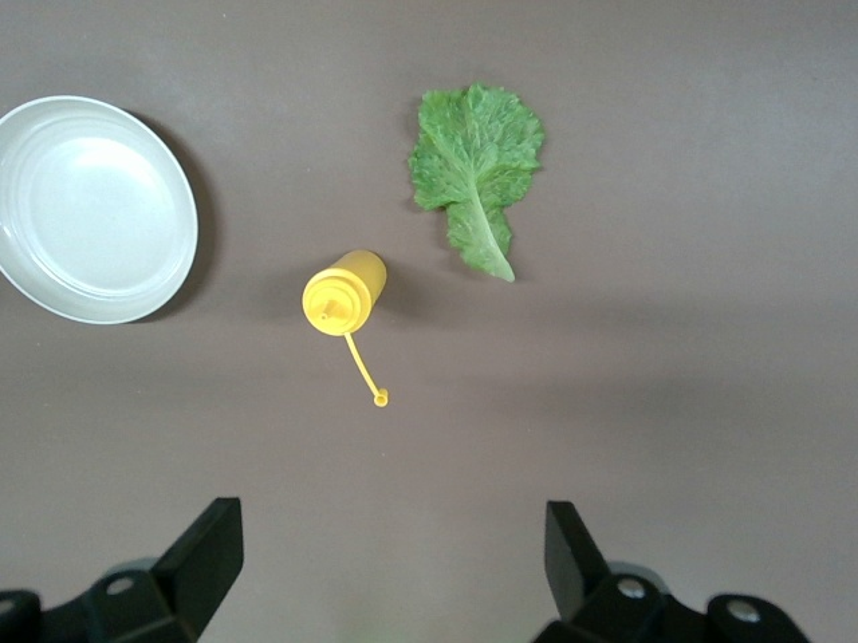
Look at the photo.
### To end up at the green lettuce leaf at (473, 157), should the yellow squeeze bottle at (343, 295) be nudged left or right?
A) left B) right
B

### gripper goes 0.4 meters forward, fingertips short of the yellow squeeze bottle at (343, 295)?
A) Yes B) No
B

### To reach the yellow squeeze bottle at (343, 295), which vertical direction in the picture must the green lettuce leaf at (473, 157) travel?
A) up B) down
B

